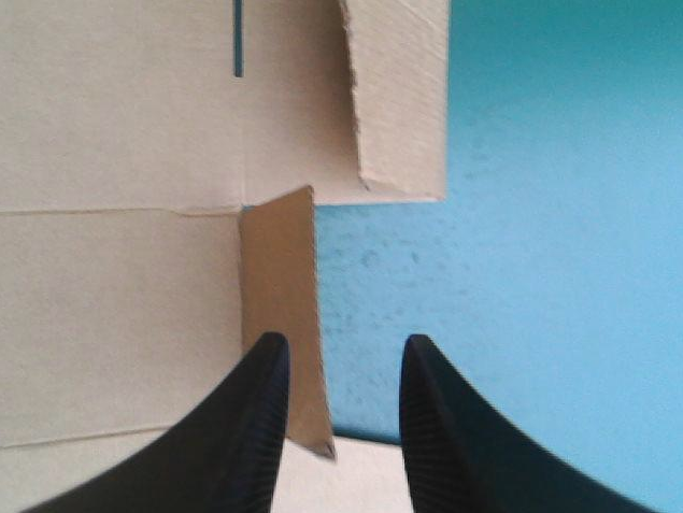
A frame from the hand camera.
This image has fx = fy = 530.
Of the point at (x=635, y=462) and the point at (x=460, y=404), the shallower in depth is the point at (x=460, y=404).
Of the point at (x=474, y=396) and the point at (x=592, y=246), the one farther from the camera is the point at (x=592, y=246).
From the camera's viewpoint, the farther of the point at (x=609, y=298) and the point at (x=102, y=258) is the point at (x=609, y=298).
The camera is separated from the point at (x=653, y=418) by 336 mm.
